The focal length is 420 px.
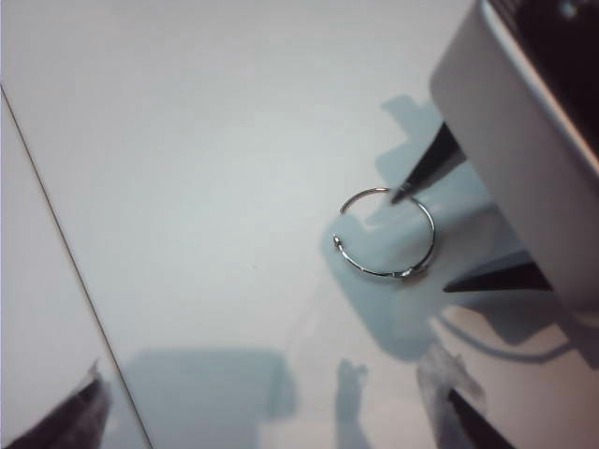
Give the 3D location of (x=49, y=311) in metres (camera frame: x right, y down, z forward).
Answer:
(-0.134, 0.045, 0.221)

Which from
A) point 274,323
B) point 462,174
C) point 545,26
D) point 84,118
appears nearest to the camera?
point 545,26

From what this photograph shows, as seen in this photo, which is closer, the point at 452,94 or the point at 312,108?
the point at 452,94

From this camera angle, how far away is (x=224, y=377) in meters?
0.207

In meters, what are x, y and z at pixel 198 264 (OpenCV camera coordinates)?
(-0.059, 0.021, 0.229)

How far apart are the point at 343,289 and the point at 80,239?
147mm

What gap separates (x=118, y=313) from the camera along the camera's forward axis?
0.721ft

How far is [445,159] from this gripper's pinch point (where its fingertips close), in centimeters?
12.3

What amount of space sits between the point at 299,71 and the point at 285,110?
3.2cm

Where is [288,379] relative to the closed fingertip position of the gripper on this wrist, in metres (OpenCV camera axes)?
(0.000, 0.036, 0.111)

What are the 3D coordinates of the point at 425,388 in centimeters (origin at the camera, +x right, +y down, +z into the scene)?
(5.6, 7.7, 20.2)

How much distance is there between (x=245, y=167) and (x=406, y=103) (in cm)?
10.8

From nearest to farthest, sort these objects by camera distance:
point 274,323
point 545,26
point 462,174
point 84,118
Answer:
point 545,26, point 274,323, point 462,174, point 84,118

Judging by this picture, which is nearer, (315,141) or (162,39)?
(315,141)

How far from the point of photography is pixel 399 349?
0.210 m

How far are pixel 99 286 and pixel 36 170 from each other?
0.291 ft

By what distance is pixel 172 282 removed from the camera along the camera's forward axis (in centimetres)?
22.6

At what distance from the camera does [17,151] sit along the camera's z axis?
0.260m

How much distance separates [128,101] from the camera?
272 mm

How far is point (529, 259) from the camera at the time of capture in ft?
0.526

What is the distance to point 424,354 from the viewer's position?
0.208 m

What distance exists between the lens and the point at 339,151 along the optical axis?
25.4 cm

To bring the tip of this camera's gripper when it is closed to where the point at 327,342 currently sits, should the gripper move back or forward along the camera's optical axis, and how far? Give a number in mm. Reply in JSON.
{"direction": "forward", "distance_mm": 117}

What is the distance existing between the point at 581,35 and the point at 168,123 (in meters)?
0.239

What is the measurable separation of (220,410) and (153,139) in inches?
6.33

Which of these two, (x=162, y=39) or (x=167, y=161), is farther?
(x=162, y=39)

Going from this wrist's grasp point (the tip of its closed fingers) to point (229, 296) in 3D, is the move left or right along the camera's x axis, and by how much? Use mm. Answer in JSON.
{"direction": "left", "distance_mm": 31}
